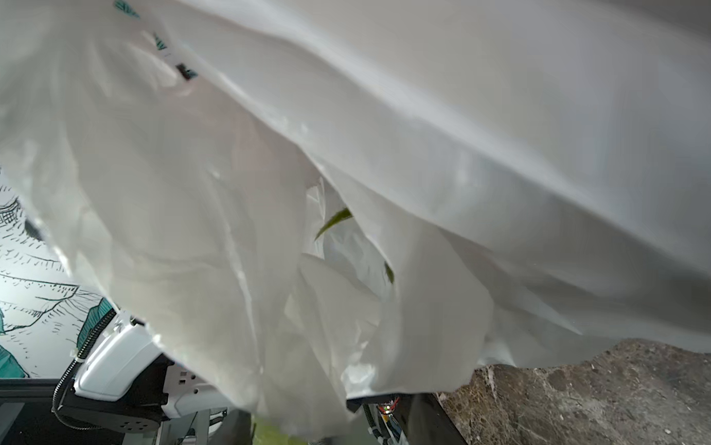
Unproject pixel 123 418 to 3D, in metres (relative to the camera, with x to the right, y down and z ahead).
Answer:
(-0.274, 0.215, 0.381)

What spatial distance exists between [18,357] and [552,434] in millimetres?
920

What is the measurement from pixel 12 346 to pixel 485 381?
87.0 cm

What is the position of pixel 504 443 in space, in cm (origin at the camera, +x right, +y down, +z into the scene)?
(14.4, 20.1, 35.2)

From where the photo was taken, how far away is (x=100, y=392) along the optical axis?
1.175 ft

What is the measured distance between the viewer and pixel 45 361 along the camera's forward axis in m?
0.658

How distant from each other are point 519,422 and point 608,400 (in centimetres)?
9.2

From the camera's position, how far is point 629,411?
257 millimetres

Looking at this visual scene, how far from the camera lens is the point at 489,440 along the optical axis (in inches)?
14.54

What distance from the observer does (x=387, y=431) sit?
543 mm

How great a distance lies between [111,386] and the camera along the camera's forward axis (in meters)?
0.357

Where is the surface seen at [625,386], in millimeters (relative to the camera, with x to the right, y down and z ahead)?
(188, 107, 261)

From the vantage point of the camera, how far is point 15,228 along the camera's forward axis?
58.3 centimetres

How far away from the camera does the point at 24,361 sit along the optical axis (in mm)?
646

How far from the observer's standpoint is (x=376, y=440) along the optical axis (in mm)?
597

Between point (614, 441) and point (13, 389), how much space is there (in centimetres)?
97.5
